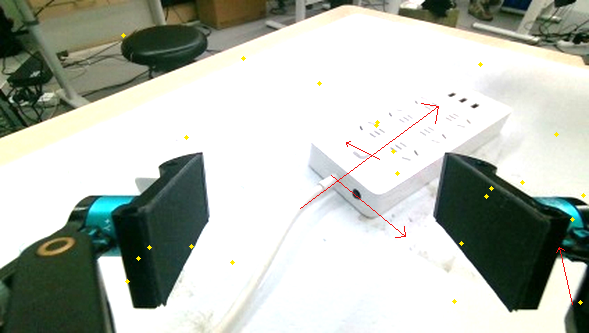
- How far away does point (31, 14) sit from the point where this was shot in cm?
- about 126.2 centimetres
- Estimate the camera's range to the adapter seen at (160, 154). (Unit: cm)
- about 27.4 centimetres
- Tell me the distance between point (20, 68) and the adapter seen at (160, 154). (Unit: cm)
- about 203.1 centimetres
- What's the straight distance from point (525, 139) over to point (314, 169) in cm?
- about 24.3 centimetres
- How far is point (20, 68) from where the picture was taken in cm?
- about 165.3 centimetres
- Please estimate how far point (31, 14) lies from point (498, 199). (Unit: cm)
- about 178.1 centimetres
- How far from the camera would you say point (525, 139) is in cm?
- about 33.0 centimetres
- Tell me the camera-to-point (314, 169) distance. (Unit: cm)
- about 28.4 centimetres
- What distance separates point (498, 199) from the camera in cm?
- about 7.6 centimetres
